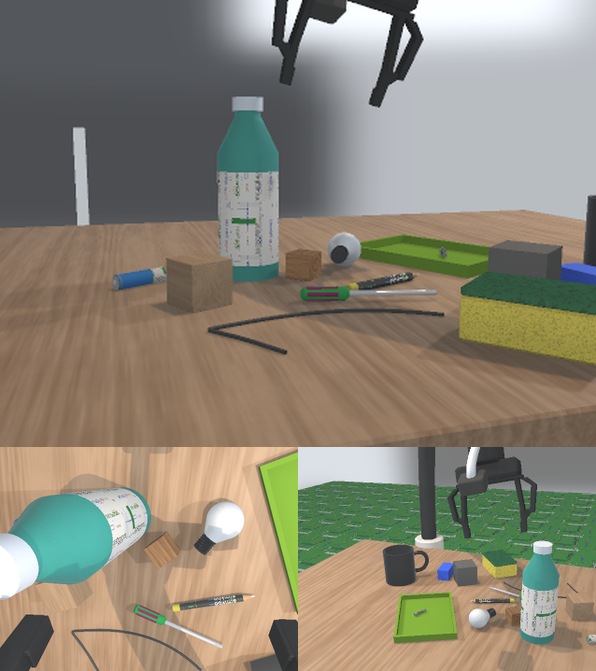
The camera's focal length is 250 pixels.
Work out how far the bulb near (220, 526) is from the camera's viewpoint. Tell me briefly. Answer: Maybe 8.9in.
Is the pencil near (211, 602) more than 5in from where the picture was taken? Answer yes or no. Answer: Yes.
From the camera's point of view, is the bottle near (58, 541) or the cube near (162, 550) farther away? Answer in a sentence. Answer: The cube is further.
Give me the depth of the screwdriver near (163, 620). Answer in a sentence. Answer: The depth is 11.9in.
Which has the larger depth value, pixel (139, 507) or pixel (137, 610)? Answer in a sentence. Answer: Pixel (137, 610) is farther.
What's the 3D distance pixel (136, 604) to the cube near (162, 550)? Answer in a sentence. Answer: That's roughly 3.7in.
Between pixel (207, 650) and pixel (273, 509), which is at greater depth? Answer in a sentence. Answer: Pixel (207, 650) is the farther one.
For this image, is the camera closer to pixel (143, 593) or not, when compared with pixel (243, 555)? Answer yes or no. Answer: No.
